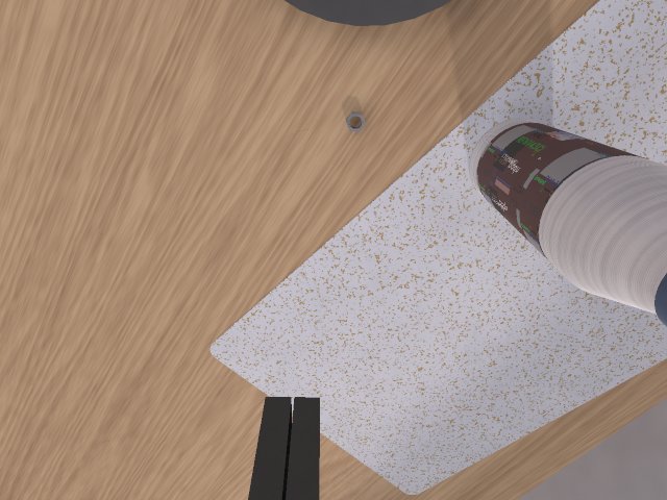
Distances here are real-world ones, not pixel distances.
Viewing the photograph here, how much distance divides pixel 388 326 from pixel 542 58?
185mm

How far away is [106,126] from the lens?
8.81 inches

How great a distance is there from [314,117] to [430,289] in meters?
0.14

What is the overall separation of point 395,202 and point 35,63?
210mm

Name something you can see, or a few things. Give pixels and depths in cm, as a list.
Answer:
- nut (355,128): 21.8 cm
- bottle (581,207): 12.8 cm

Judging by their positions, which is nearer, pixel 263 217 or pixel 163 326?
pixel 263 217

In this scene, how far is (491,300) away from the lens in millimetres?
270

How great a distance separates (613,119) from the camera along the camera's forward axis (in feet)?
0.71

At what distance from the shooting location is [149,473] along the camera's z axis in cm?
35.8

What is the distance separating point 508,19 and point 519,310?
7.09 inches

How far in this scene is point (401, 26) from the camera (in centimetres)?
20.0

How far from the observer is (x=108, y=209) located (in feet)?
0.81

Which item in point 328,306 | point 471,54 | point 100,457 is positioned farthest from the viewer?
point 100,457

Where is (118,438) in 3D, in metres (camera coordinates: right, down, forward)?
(-0.184, 0.161, 0.338)

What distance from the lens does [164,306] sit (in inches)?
10.92

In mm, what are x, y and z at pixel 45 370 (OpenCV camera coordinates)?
(-222, 93, 305)

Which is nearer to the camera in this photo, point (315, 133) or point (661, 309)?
point (661, 309)

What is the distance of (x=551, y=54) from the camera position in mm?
204
